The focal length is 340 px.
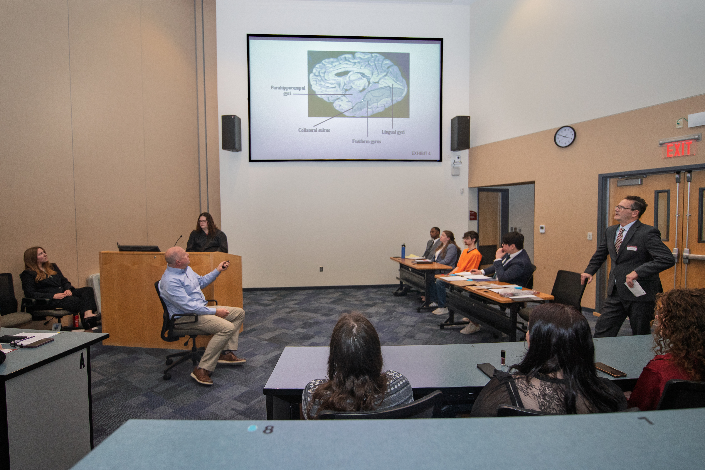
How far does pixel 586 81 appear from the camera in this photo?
4715 millimetres

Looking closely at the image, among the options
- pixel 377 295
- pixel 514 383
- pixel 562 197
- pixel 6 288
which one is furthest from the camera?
pixel 377 295

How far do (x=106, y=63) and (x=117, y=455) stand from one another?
221 inches

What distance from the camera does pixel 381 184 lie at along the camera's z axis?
261 inches

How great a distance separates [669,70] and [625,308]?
120 inches

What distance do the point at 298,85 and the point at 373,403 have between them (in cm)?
620

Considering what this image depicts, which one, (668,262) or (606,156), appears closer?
(668,262)

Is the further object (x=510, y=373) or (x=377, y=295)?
(x=377, y=295)

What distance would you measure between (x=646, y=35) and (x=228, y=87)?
6.19m

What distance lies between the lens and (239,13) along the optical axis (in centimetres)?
611

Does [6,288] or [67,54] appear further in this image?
[67,54]

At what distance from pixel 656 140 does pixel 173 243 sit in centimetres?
705

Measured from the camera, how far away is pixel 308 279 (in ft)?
21.7

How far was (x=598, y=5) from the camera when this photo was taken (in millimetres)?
4496

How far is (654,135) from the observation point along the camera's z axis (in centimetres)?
405

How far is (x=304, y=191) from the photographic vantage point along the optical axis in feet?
21.3

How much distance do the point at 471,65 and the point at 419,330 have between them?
5255 millimetres

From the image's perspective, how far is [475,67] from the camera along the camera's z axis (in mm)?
6477

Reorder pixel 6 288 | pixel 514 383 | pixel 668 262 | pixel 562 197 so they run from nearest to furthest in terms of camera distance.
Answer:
pixel 514 383
pixel 668 262
pixel 6 288
pixel 562 197

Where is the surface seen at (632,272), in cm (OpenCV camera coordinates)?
(226, 30, 274)

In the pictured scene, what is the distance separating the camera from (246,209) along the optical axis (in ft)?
21.1

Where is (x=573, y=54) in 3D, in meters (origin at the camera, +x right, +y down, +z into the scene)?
(3.15, -2.58, 4.85)

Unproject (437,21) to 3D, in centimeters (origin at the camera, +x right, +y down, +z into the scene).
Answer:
(162, -406, 645)
